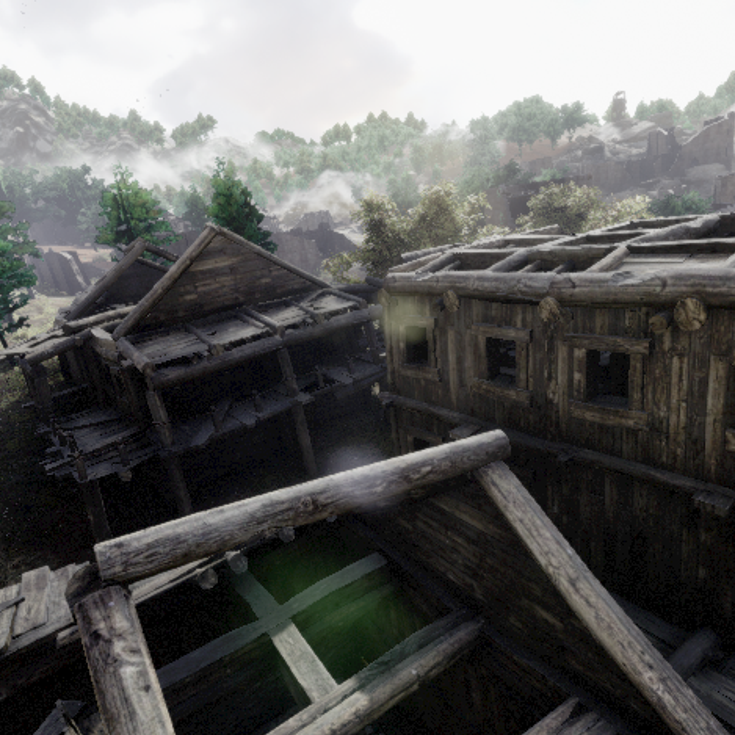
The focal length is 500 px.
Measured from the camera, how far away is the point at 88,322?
20.7 m

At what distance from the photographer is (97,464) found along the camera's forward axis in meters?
15.7

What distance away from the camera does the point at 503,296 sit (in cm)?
896

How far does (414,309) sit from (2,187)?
265 ft

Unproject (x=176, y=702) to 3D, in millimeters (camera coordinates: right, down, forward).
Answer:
(-2707, 4777, 7054)

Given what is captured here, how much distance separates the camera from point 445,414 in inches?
428

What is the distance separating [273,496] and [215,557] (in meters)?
3.54

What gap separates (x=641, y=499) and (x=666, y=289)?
3.33 m

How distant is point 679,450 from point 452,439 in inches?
190

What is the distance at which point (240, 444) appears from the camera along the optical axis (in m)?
19.5

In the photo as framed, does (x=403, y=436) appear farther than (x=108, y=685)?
Yes

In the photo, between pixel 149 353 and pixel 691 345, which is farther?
pixel 149 353

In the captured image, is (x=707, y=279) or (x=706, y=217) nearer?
(x=707, y=279)

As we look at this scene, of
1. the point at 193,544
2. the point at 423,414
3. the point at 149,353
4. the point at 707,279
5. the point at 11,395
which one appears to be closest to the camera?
the point at 193,544

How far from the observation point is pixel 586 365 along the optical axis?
795 cm

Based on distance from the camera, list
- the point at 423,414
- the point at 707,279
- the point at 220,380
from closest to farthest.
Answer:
the point at 707,279
the point at 423,414
the point at 220,380

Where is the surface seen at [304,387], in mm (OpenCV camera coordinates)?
(-2387, 812, 19494)

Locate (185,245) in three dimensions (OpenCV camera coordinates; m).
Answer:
(-18.97, -12.76, 54.00)

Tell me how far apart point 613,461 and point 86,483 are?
1370 cm

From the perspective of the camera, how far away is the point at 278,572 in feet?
35.1

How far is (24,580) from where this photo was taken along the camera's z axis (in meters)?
10.7

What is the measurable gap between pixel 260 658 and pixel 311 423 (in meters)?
14.1

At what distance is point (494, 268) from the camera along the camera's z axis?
10.5m
